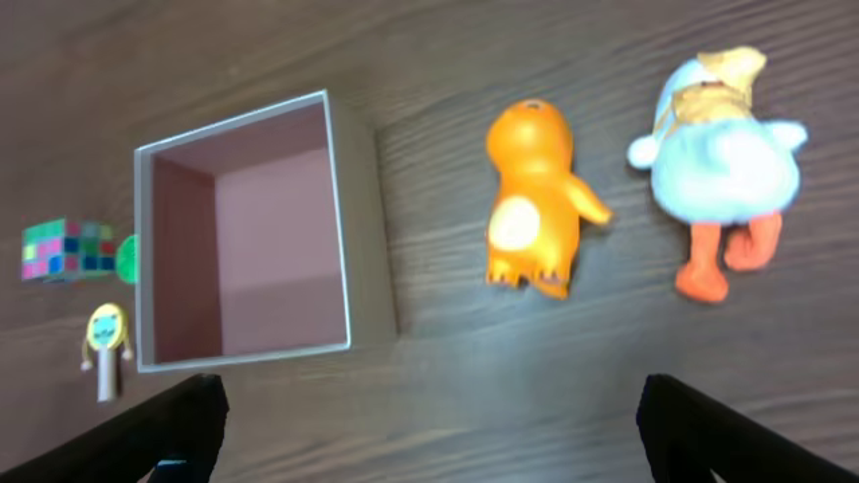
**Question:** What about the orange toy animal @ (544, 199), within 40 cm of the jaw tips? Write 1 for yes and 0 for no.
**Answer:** 1

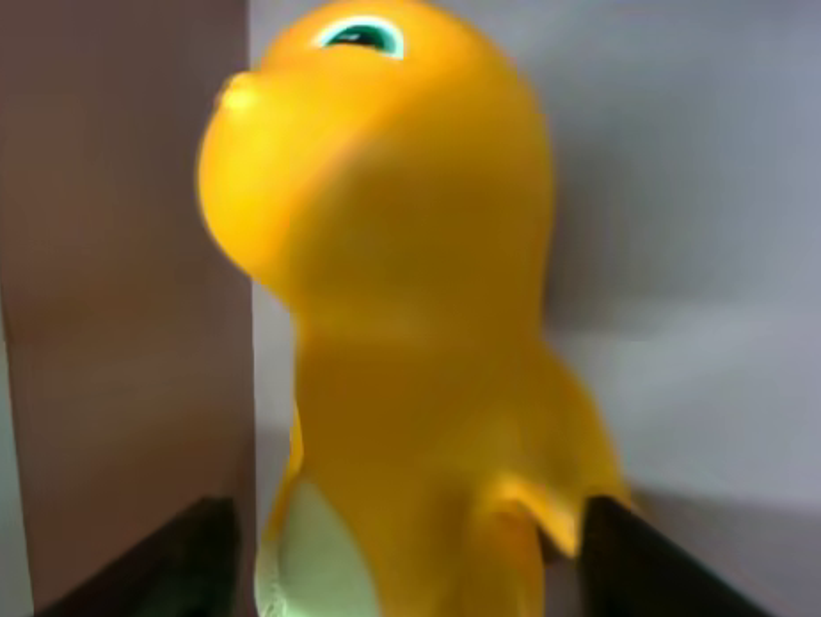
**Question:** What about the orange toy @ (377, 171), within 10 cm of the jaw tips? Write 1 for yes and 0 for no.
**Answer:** 1

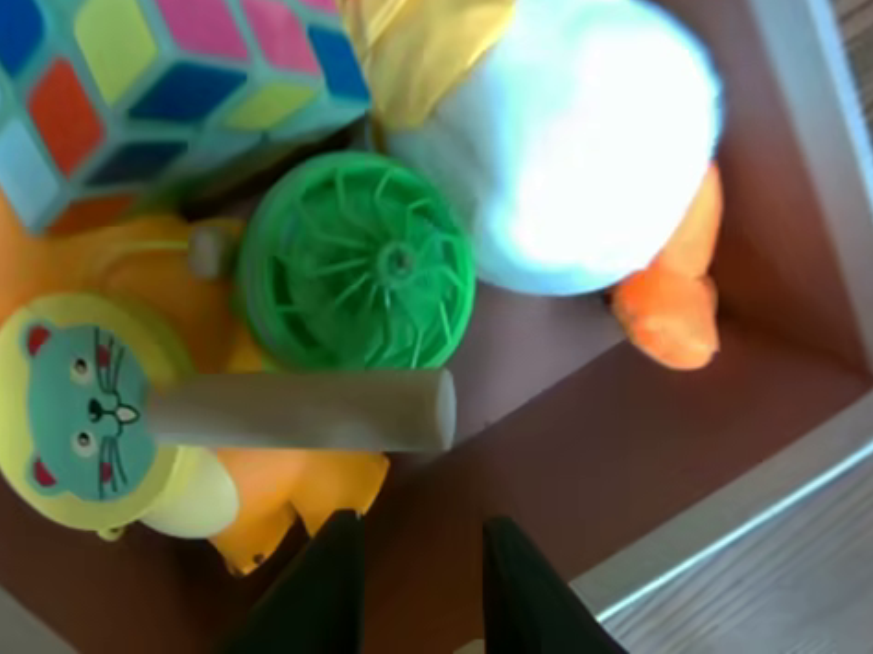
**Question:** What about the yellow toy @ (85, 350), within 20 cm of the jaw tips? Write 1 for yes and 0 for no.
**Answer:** 1

